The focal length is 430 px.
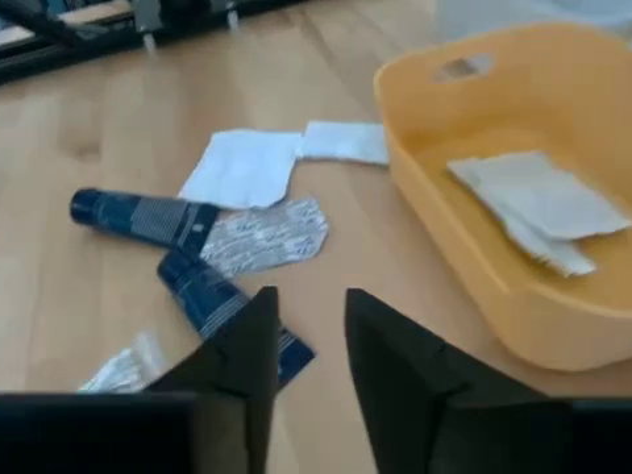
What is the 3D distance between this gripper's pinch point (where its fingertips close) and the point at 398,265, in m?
0.169

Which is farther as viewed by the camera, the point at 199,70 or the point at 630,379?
the point at 199,70

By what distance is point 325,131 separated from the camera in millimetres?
363

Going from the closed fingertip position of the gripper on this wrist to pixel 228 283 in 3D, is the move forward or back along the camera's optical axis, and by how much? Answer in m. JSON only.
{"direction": "forward", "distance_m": 0.138}

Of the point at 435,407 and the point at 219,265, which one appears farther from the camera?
the point at 219,265

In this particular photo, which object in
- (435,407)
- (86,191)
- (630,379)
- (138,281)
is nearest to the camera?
(435,407)

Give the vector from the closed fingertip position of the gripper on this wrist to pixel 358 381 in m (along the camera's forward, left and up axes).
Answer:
(-0.015, -0.009, -0.014)

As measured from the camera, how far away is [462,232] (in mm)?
218

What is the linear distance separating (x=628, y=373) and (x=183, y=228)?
264 millimetres

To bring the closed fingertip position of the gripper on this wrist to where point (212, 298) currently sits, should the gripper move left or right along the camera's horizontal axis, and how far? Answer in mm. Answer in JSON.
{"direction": "left", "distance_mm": 59}

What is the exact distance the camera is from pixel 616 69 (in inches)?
10.49

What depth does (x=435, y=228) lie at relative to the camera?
0.846 feet

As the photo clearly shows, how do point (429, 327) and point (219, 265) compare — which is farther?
point (219, 265)

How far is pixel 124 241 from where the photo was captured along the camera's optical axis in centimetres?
30.2

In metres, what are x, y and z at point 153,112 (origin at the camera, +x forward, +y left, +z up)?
(0.412, 0.162, 0.124)

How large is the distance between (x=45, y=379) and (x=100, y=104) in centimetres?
30.6

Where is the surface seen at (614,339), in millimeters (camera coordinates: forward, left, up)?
(176, -115, -39)

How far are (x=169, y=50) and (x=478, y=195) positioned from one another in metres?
0.403

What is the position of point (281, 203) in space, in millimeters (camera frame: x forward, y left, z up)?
(312, 26, 25)

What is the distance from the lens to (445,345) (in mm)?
77

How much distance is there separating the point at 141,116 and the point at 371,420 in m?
0.402

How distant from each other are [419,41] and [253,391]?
46.1 cm

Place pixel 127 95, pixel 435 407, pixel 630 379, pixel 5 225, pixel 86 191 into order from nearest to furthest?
1. pixel 435 407
2. pixel 630 379
3. pixel 86 191
4. pixel 5 225
5. pixel 127 95

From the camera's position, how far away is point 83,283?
279mm

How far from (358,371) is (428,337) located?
0.021 metres

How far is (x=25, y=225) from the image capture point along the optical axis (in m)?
0.323

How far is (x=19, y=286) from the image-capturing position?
0.925 ft
